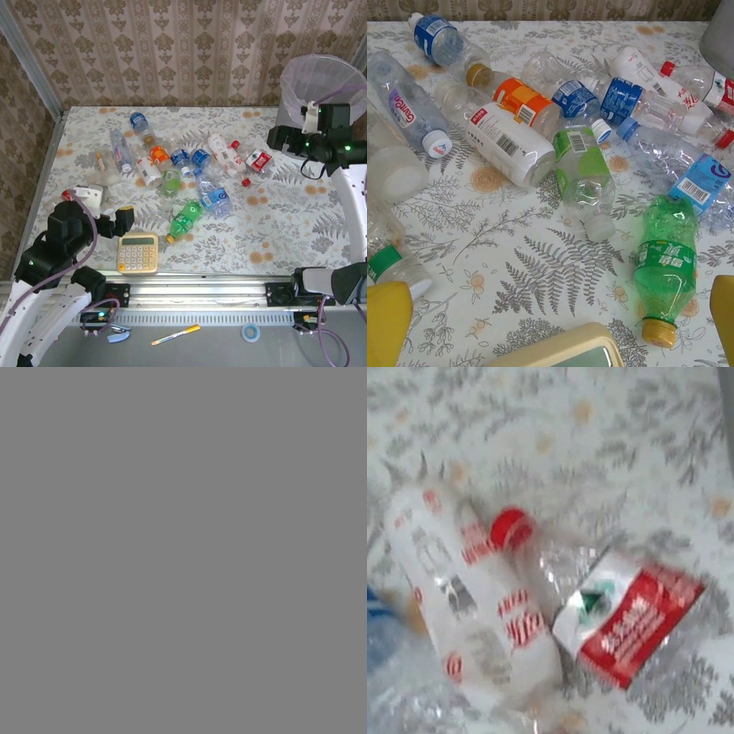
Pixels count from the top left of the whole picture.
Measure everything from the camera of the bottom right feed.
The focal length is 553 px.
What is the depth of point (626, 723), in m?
0.37
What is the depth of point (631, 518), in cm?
41.0
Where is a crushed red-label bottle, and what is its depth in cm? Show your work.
Pixel: (627, 614)
Edge pixels: (585, 663), (658, 565)
Apparent size = √((658 - 585)² + (663 - 565)²) = 122 px
Physical size ≈ 7.8 cm
Depth = focal length · physical size / apparent size = 553 · 7.8 / 122 = 35.4 cm
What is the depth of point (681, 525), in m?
0.40
